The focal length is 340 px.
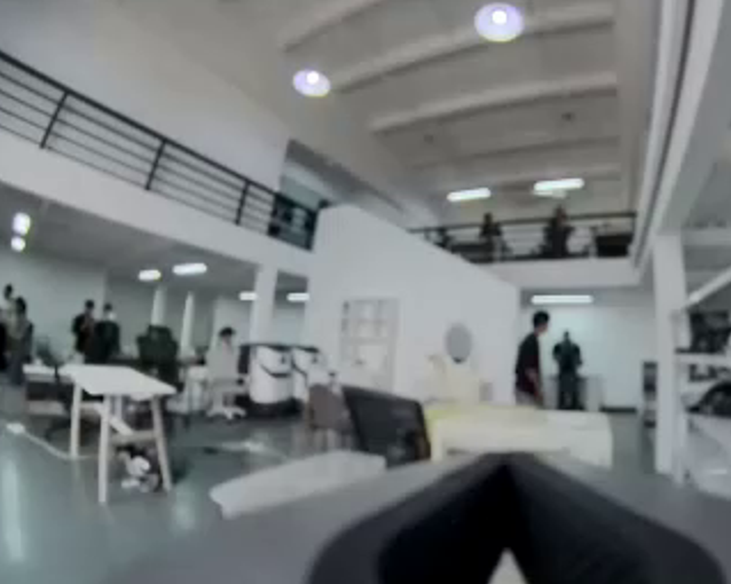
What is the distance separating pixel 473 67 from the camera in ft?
16.982

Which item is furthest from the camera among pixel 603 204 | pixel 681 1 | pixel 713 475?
pixel 603 204

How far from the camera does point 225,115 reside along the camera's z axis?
5169 millimetres

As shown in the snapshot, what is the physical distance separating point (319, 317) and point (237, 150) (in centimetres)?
290.8

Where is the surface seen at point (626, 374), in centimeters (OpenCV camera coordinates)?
(428.7, 149.6, 460.1)

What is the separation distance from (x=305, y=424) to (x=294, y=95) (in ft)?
17.714

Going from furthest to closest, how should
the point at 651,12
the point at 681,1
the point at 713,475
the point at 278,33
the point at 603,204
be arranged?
the point at 603,204 > the point at 278,33 > the point at 651,12 > the point at 713,475 > the point at 681,1

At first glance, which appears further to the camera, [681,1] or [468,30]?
[468,30]

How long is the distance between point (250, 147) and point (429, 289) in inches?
143.97

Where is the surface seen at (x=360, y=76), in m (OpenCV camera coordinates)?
(-0.299, -3.819, 5.787)

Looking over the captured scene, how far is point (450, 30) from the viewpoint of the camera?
183.88 inches

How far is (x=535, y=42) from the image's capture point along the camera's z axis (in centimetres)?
428.0

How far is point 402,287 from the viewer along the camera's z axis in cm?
511.5

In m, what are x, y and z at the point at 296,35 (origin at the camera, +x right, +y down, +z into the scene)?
(-1.393, -4.072, 5.108)

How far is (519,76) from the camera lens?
5059 millimetres

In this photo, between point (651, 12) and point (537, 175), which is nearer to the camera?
point (651, 12)

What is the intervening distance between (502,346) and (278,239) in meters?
3.974

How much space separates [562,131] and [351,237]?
4736mm

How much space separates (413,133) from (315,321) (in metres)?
4.438

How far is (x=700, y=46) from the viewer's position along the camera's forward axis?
782mm

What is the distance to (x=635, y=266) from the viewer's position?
13.465 feet

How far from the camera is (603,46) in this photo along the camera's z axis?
385.3 cm

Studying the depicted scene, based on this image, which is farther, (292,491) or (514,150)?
(514,150)
